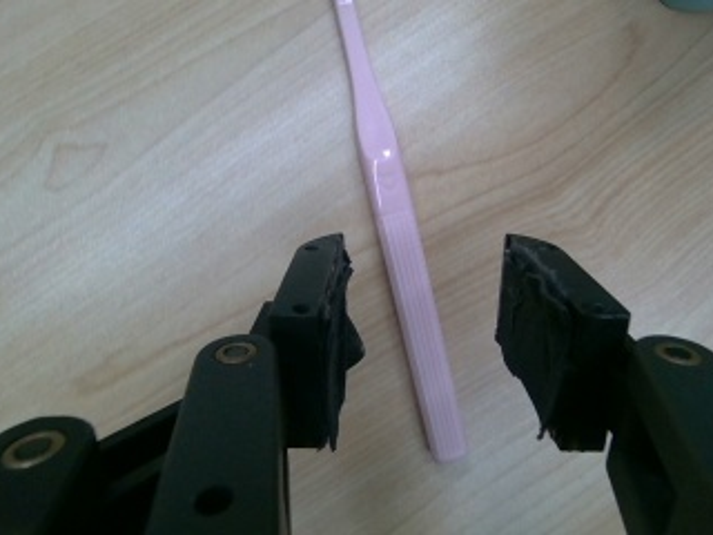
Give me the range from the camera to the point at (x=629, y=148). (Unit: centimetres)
Depth: 15.9 cm.
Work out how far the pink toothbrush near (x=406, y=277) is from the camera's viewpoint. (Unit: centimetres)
15.2 cm or so.
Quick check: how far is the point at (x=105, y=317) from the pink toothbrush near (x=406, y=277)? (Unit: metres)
Roughly 0.093 m in a straight line.
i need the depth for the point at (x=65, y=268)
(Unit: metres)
About 0.149 m.
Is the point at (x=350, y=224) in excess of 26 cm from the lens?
no
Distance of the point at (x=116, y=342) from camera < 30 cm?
yes
